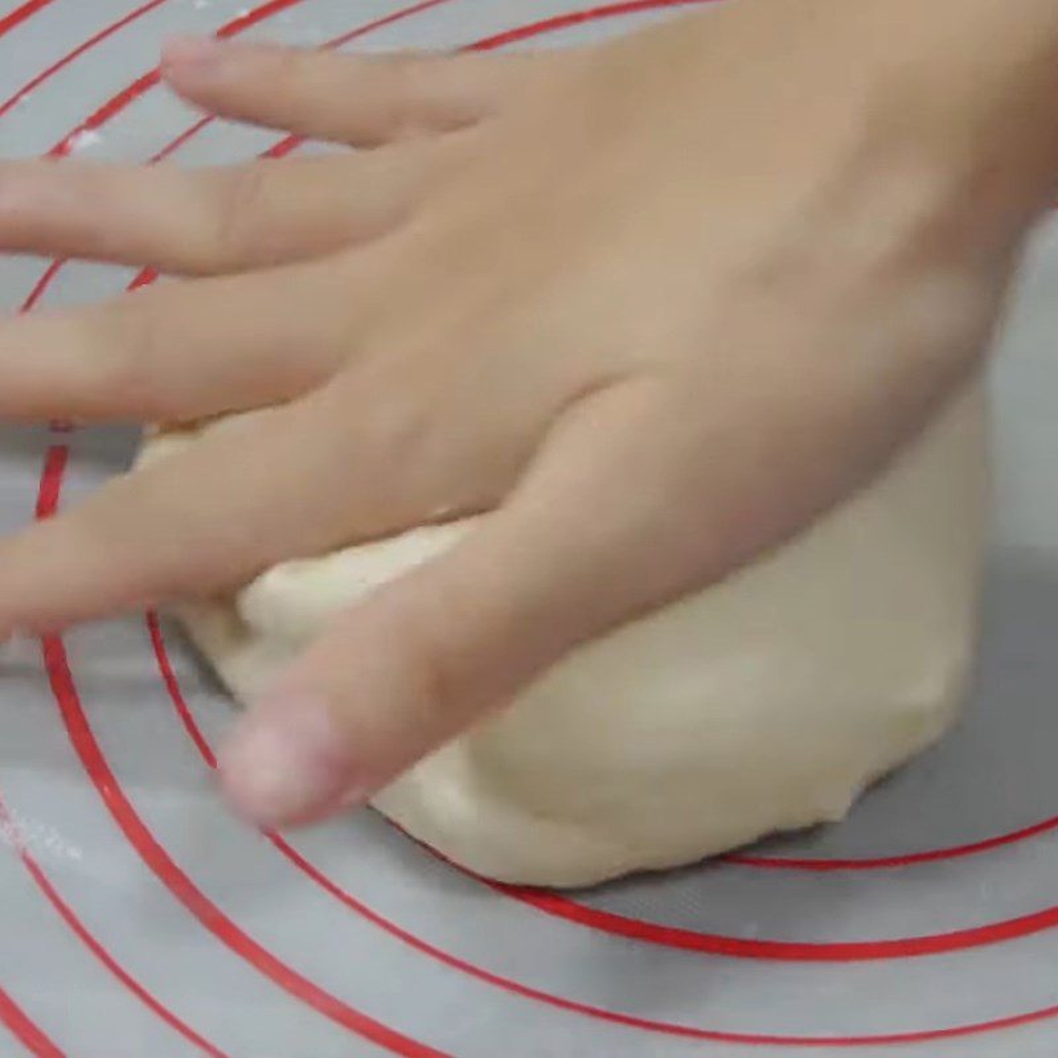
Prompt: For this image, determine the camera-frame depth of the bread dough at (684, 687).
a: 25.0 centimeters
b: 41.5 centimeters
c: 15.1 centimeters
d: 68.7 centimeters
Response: b

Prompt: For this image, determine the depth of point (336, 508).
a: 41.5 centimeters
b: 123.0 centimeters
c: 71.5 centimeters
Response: a

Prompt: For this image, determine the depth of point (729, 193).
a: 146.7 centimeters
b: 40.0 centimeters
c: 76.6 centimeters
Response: b

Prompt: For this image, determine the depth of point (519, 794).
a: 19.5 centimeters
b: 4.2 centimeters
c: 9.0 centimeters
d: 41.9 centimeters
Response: d

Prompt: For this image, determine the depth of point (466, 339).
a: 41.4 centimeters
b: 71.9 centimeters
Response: a

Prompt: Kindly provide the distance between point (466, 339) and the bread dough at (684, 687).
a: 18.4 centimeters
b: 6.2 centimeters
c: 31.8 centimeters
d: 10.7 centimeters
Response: b

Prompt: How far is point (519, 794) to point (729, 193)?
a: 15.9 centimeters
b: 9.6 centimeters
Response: b

